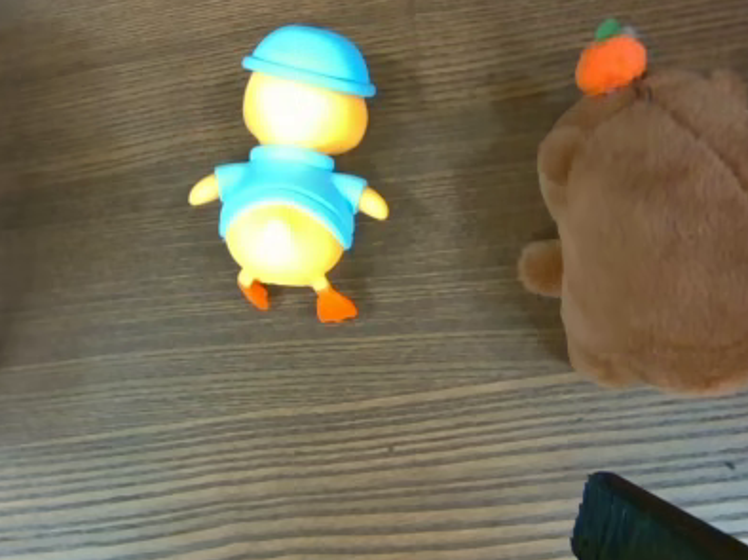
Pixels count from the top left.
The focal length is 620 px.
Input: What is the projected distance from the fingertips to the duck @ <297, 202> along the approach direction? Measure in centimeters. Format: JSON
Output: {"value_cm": 14.4}
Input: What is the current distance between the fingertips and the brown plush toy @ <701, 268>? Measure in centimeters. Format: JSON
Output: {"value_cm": 15.0}
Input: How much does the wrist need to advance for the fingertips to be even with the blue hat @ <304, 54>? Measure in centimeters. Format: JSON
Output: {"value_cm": 17.5}
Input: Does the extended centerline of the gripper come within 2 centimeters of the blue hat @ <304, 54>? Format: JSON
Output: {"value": false}
